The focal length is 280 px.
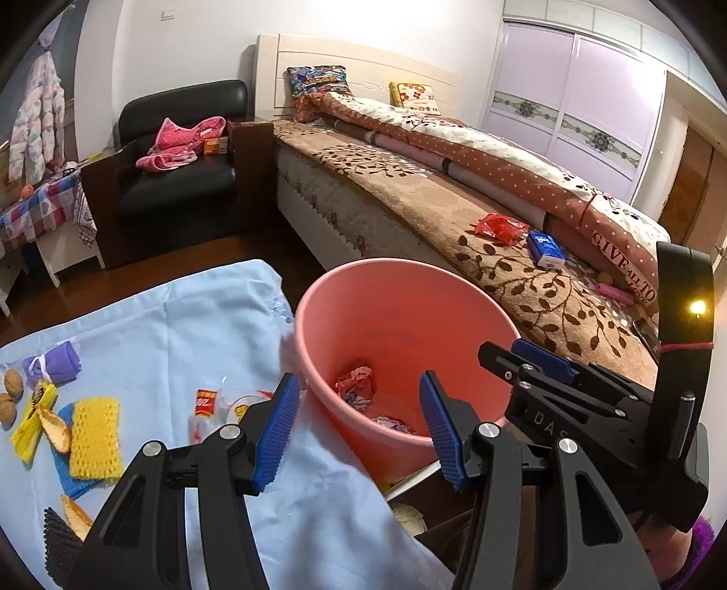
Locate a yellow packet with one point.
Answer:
(34,413)

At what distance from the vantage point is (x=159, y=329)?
239mm

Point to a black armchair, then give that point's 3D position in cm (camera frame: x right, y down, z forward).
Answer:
(182, 172), at (-80.3, -61.0, 95.9)

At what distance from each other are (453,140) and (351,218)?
1.222ft

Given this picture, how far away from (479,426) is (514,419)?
56mm

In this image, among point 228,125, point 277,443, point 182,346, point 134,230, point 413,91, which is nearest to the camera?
point 277,443

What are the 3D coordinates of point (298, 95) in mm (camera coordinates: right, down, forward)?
(-374, -1270, 1283)

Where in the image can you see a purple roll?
(55, 363)

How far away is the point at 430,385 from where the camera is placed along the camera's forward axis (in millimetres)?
107

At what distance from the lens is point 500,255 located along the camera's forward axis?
0.427 m

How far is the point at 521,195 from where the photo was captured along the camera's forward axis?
1.701ft

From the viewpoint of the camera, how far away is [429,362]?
0.389 meters

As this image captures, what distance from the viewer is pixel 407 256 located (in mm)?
586

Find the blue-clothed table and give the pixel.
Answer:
(182, 317)

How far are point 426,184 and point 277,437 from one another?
669 mm

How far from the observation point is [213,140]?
1.116m

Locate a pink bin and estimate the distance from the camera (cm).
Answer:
[409,317], 37.0 cm

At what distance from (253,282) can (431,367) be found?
264 millimetres

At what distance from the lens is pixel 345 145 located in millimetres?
873

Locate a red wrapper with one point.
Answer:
[500,226]

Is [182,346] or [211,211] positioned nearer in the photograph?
[182,346]

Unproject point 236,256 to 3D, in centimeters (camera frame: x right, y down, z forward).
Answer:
(-54.9, -22.7, 113.7)

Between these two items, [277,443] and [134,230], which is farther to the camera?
[134,230]
